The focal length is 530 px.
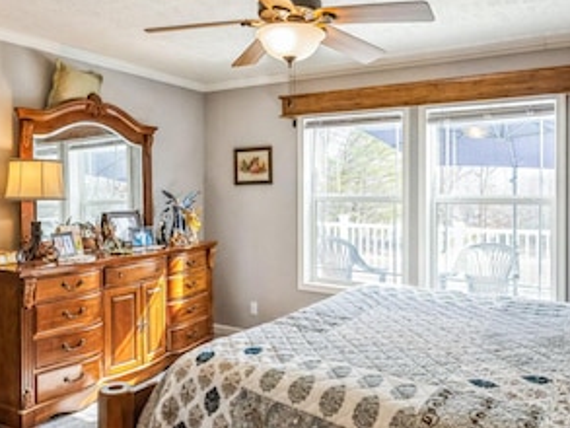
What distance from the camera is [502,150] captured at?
155 inches

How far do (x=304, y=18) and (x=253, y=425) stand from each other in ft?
5.42

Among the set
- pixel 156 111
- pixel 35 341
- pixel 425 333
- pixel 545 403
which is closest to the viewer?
pixel 545 403

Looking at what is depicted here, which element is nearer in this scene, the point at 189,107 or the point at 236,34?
the point at 236,34

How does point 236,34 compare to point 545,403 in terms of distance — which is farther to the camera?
point 236,34

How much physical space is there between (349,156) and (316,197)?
1.54ft

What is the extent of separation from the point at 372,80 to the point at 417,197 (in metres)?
1.02

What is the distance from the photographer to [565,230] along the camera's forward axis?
365cm

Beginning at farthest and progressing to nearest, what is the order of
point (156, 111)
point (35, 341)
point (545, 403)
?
1. point (156, 111)
2. point (35, 341)
3. point (545, 403)

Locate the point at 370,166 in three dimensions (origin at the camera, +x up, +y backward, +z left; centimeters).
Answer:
(40, -450, -72)

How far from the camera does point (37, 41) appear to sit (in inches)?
146

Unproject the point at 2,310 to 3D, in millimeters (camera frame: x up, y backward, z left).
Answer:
(-579, -3217, 1691)

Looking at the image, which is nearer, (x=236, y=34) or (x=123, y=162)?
(x=236, y=34)

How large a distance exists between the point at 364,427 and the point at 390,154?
10.5ft

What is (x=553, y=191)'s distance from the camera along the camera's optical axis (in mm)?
3731

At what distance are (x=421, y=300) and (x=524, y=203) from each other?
1.55 m

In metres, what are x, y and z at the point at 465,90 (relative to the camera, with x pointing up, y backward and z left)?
(0.90, -3.93, -1.33)

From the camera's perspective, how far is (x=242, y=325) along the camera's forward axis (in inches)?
200

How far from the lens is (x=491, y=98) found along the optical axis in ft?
12.6

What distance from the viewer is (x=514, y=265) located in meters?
3.88

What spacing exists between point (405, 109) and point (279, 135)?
1.17 m

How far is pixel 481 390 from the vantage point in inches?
61.5

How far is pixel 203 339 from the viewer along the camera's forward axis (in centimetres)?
464
